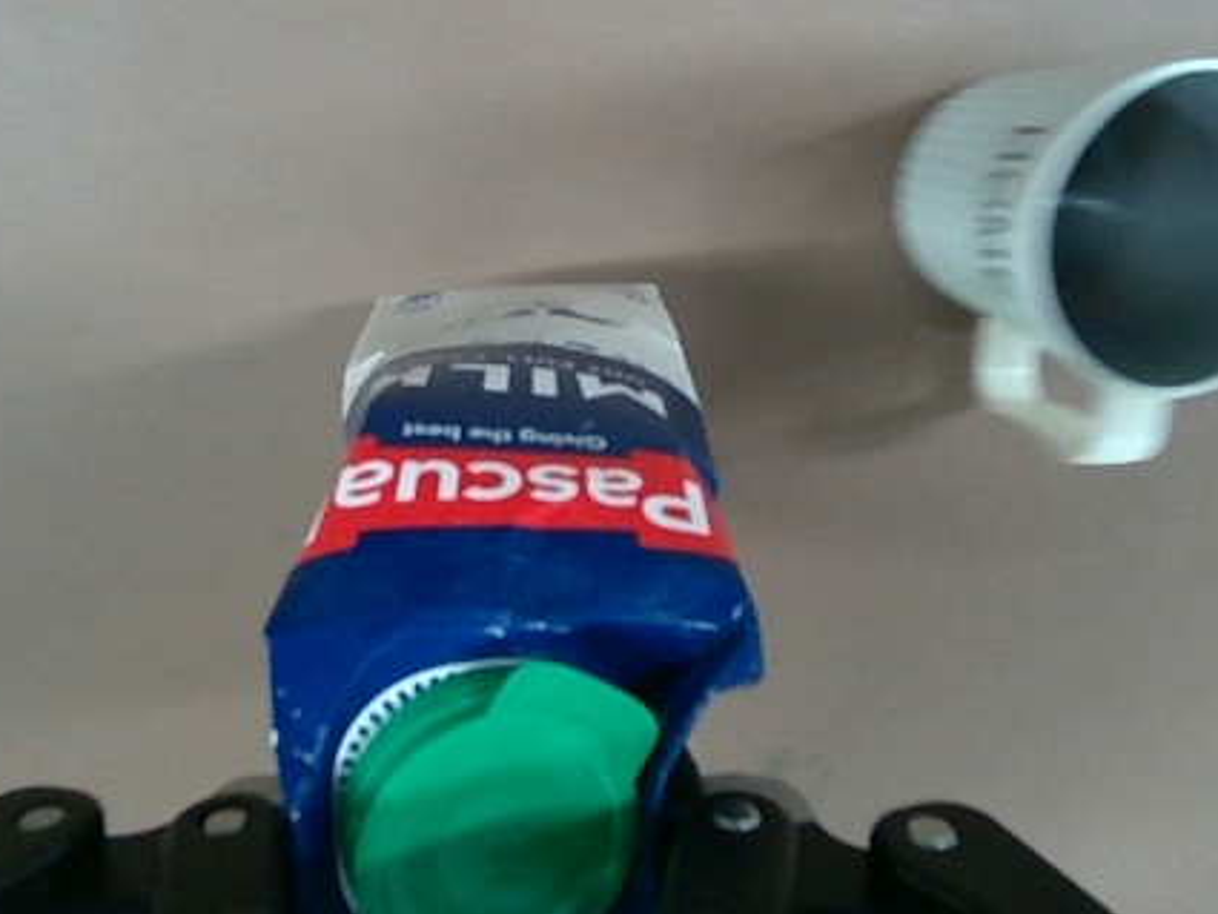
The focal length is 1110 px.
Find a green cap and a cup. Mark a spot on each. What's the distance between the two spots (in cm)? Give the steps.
Green cap: at (488, 812), depth ≈ 10.8 cm
Cup: at (1144, 227), depth ≈ 34.4 cm
Gap across the image ≈ 19.7 cm
Depth gap = 34.4 - 10.8 = 23.6 cm
Straight-line distance = √(gap across the image² + depth gap²) = √(19.7² + 23.6²) = 30.7 cm
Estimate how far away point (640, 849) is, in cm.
11.2
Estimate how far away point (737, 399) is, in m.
0.369
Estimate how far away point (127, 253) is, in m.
0.341
